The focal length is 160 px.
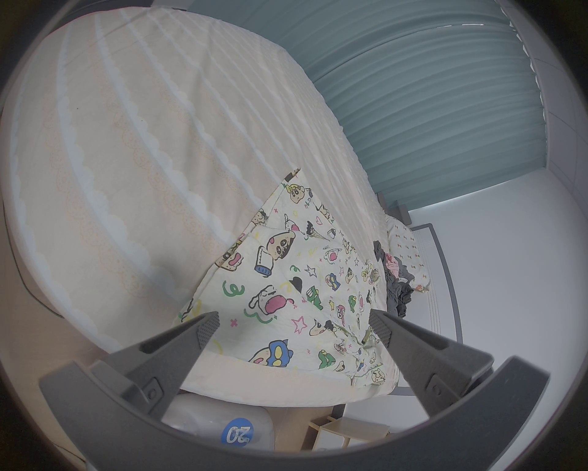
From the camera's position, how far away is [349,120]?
1172 mm

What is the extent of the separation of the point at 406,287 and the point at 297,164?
0.962 meters

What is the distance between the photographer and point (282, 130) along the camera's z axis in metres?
0.329

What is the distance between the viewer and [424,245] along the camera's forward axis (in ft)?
4.078

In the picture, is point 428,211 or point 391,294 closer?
point 391,294

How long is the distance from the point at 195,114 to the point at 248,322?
26.6cm

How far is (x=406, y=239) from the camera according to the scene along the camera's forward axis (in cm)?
121.0

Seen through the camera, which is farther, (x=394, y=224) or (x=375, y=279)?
(x=394, y=224)

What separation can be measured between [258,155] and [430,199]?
2.038 metres

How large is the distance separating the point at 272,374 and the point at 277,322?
0.084 meters

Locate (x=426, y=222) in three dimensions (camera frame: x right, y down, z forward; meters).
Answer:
(1.439, -0.137, 1.395)

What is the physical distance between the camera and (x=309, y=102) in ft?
1.950

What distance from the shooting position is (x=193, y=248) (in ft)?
0.455

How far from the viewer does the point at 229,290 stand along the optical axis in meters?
0.136

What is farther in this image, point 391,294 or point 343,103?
point 343,103

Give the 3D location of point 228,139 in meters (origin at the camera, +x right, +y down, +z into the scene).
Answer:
(-0.096, -0.142, 0.203)

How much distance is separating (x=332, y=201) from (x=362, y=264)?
0.718ft

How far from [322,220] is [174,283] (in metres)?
0.309

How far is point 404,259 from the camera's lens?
1034mm

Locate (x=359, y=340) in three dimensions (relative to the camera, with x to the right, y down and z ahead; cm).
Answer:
(18.0, 27.9, 35.8)

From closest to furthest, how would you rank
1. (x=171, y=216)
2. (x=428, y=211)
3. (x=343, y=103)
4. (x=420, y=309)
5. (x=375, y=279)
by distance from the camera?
(x=171, y=216), (x=375, y=279), (x=420, y=309), (x=343, y=103), (x=428, y=211)

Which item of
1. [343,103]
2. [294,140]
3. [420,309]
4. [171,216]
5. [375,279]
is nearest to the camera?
[171,216]

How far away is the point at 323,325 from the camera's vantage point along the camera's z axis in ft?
0.727
